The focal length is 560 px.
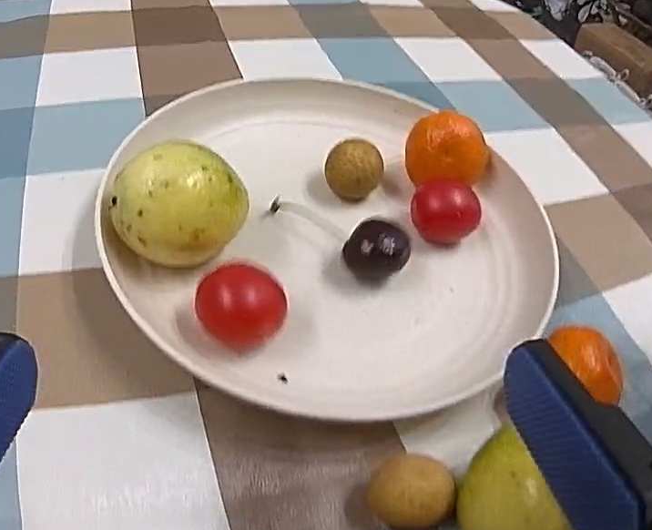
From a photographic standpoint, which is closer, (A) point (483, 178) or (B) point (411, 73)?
(A) point (483, 178)

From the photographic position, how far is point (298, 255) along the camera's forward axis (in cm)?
24.6

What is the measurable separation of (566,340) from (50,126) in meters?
0.28

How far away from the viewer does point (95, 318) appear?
0.21m

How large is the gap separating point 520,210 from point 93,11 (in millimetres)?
344

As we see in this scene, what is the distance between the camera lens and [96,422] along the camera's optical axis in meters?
0.18

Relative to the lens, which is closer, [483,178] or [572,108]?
[483,178]

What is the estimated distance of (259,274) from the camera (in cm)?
20.0

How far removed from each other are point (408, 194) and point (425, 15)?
0.26 metres

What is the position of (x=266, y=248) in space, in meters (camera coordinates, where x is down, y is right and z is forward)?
(-0.007, -0.026, 0.245)

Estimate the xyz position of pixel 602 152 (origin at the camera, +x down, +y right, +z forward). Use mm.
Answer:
(-71, 196, 354)

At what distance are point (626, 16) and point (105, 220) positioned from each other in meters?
1.75

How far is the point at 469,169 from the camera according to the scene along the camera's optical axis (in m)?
0.27

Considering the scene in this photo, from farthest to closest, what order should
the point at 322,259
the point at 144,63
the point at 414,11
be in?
the point at 414,11, the point at 144,63, the point at 322,259

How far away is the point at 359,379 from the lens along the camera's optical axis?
0.680 feet

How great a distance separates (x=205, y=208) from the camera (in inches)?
7.90

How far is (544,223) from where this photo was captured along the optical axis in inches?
9.87
